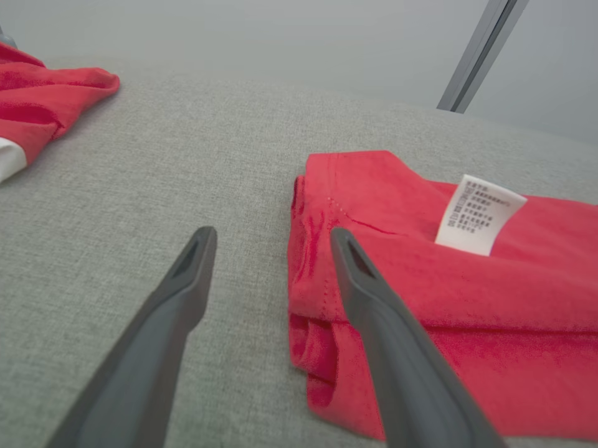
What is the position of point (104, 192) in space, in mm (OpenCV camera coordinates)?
(-111, -18, 166)

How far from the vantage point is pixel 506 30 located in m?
0.527

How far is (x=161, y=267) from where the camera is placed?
14.0 centimetres

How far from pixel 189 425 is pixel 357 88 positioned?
63.2 cm

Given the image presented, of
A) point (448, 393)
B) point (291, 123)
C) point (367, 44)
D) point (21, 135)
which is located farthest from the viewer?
point (367, 44)

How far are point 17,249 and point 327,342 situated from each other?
0.490 feet

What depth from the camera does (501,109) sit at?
624mm

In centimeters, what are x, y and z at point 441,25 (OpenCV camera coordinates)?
(24.8, -34.6, 52.4)

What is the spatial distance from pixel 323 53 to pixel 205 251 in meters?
0.595

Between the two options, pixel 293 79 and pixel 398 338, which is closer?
pixel 398 338

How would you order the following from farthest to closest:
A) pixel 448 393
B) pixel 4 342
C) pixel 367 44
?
pixel 367 44 → pixel 4 342 → pixel 448 393

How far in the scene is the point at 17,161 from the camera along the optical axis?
154mm

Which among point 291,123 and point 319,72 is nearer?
point 291,123

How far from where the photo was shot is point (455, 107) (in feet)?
2.064

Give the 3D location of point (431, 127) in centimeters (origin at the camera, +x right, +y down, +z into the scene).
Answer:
(12.1, -8.9, 28.3)

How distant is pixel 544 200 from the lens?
20.3 centimetres

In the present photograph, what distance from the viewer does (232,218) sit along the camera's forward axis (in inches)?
6.54

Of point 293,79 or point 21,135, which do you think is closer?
point 21,135

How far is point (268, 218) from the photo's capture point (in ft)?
0.557

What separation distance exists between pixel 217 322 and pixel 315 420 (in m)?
0.053

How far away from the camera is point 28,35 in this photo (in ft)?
2.012

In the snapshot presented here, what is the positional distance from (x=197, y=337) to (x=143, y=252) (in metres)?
0.051

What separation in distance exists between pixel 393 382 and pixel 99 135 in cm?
23.3
